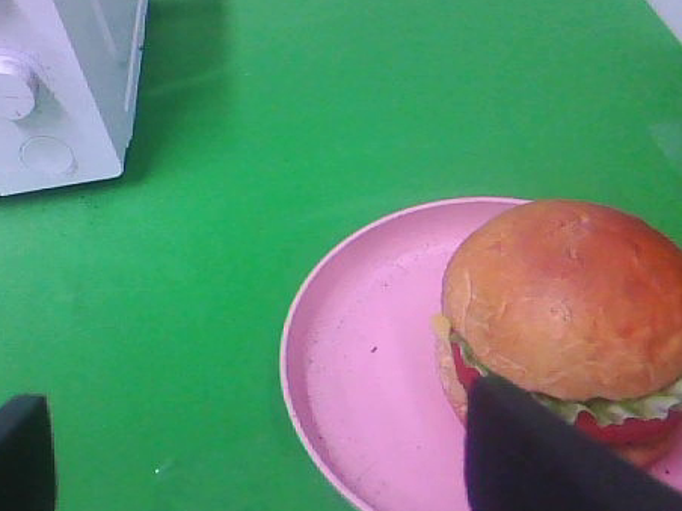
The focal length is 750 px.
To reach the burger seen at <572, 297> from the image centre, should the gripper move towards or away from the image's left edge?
away from
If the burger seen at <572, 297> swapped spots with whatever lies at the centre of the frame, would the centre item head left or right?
right
